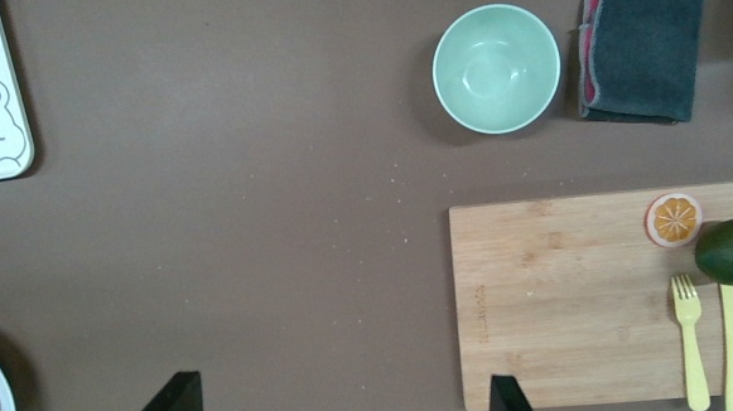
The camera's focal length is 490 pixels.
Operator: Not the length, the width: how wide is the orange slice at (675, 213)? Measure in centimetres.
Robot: 5.7 cm.
